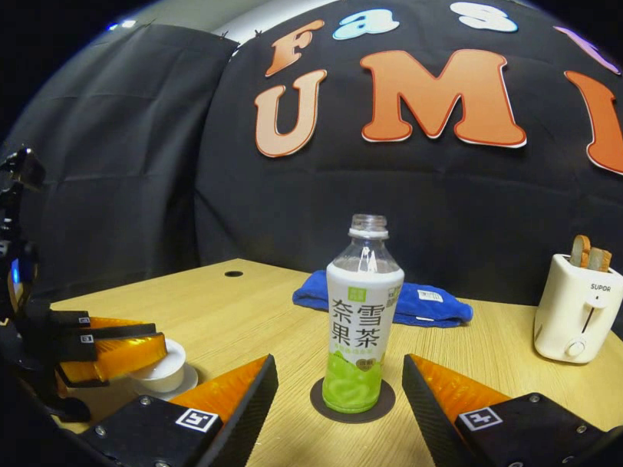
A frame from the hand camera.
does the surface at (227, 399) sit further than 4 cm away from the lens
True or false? true
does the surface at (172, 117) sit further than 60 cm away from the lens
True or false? true
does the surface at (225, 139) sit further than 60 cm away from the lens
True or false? true
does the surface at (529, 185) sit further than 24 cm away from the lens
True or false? true
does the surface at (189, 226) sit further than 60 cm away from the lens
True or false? true
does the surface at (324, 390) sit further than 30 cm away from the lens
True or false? false
